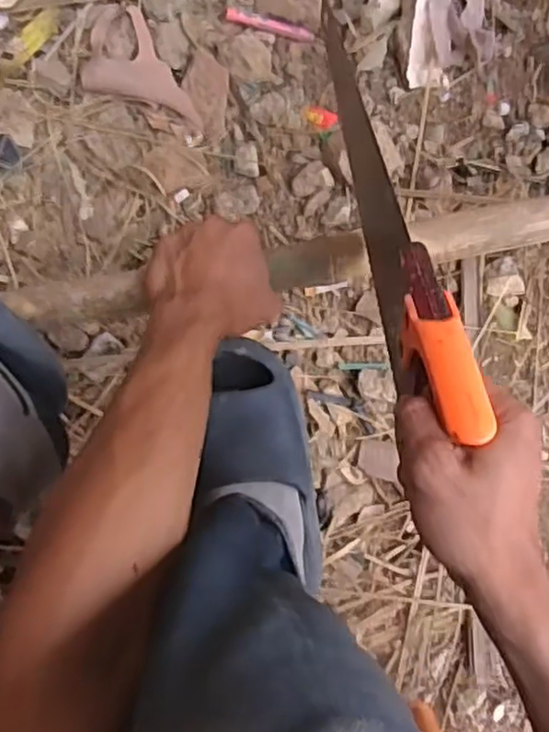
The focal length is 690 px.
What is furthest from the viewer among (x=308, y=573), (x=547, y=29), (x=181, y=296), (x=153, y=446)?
(x=547, y=29)

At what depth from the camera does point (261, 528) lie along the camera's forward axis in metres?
0.49

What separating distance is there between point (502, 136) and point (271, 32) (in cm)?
27.9

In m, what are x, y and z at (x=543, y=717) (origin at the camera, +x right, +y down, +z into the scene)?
(0.133, 0.172, 0.340)

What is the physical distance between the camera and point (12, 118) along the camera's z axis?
68.3cm

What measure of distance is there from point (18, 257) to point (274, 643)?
0.52 m

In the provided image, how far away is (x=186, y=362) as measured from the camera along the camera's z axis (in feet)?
1.47

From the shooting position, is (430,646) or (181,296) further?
(430,646)

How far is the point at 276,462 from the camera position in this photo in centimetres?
65.2

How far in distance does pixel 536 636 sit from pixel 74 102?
627mm

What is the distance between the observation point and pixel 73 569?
332 mm

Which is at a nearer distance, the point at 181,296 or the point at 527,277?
the point at 181,296

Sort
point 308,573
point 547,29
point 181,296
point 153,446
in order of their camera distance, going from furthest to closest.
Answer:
1. point 547,29
2. point 308,573
3. point 181,296
4. point 153,446

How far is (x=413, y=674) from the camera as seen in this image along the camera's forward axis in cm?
68.7

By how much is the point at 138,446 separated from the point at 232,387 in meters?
0.26

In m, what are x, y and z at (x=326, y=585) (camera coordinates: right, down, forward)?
(0.055, 0.217, 0.699)

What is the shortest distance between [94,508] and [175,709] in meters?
0.15

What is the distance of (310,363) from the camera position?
0.72 m

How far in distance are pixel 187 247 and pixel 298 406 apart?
208 millimetres

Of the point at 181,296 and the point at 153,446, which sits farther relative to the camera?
the point at 181,296

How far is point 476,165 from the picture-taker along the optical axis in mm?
723

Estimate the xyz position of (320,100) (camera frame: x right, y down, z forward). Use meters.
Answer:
(0.052, -0.294, 0.736)

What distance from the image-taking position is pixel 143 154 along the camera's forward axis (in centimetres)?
68.9
